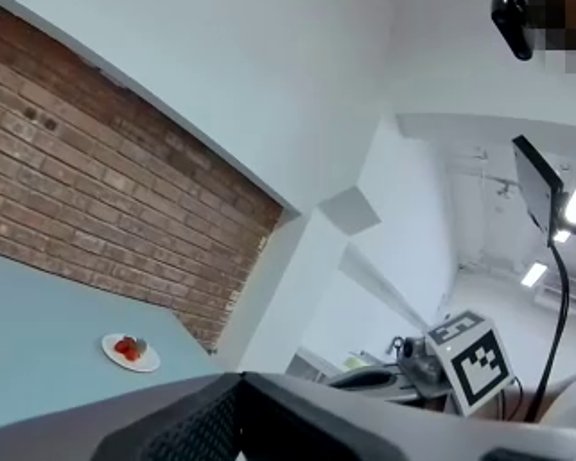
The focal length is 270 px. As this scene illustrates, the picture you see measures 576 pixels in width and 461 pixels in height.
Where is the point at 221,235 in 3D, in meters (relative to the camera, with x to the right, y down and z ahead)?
(-0.292, 0.023, 1.172)

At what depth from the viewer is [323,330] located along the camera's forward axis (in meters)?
1.980

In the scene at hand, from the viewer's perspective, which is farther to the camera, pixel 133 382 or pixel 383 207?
pixel 383 207

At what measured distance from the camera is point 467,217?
3.770 m

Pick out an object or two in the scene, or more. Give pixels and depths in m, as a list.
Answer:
- plate (131,352): 0.539 m

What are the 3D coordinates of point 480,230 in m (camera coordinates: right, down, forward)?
(2.977, -0.026, 3.891)

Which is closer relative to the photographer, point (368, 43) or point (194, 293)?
point (194, 293)

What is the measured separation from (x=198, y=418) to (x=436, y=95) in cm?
162.1

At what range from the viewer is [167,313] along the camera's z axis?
0.989 metres

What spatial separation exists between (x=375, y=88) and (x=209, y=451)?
5.743 feet

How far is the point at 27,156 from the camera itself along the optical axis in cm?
57.1

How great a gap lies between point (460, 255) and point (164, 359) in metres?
5.493

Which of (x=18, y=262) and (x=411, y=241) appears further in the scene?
(x=411, y=241)

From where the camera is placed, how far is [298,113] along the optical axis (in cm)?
112.4

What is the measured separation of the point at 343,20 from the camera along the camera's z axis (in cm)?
121.5

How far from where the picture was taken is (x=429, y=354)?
246 millimetres

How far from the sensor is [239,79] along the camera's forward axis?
2.921 ft

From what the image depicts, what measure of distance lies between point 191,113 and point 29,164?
53.2cm
